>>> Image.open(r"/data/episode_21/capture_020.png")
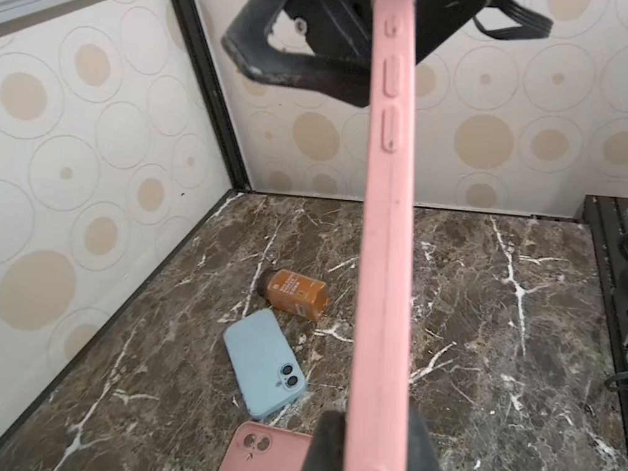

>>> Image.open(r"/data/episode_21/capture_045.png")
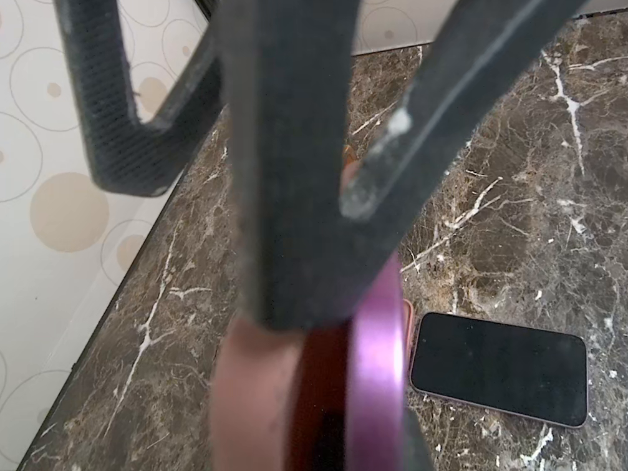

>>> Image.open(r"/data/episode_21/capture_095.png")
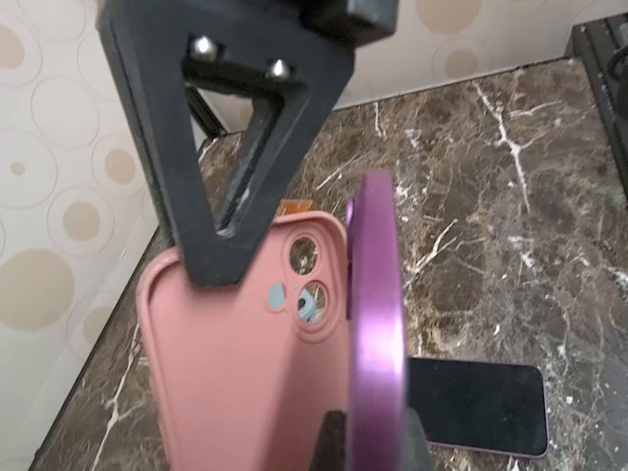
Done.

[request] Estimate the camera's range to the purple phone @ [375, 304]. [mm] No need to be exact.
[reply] 63 millimetres
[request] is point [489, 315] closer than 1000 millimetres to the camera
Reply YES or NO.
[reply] YES
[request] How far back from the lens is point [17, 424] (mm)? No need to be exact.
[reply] 628 millimetres
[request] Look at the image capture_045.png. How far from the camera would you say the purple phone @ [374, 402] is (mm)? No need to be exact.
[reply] 54 millimetres
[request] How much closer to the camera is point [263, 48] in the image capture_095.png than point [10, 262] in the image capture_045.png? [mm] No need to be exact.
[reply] 473 millimetres
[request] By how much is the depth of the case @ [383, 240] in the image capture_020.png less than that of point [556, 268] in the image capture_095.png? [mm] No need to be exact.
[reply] 326 millimetres
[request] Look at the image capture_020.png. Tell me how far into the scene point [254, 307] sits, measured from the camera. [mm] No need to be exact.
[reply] 675 millimetres
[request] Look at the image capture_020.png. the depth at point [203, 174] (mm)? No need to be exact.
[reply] 912 millimetres
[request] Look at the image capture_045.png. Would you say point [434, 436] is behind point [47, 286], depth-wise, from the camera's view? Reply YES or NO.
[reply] NO
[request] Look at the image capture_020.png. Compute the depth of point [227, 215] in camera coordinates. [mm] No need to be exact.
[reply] 877 millimetres
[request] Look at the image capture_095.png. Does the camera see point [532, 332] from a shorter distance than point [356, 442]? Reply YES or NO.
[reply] NO
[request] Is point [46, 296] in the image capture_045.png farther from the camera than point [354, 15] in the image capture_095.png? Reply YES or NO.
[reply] YES
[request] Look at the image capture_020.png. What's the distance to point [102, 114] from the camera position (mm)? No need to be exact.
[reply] 699 millimetres
